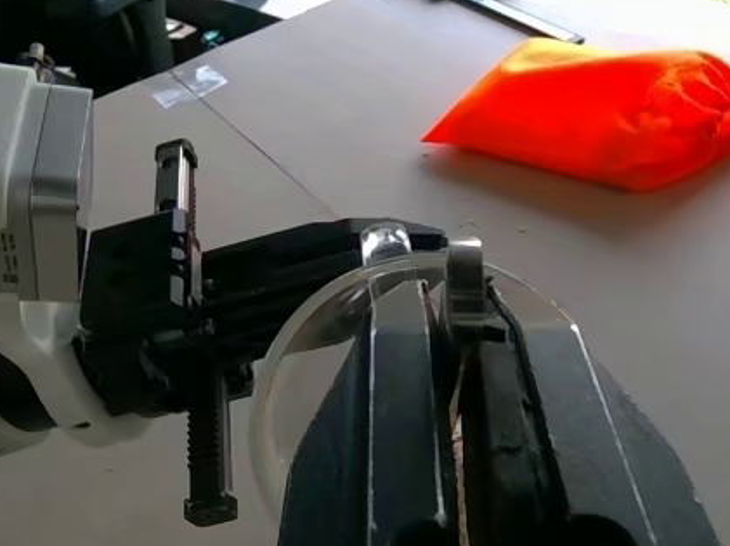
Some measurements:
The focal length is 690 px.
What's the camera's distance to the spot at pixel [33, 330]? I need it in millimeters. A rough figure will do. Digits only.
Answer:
165
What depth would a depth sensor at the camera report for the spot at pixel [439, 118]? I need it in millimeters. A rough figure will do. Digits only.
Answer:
506
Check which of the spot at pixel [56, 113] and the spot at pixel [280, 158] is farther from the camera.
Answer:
spot at pixel [280, 158]
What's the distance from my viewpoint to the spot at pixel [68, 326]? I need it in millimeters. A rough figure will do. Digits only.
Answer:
176
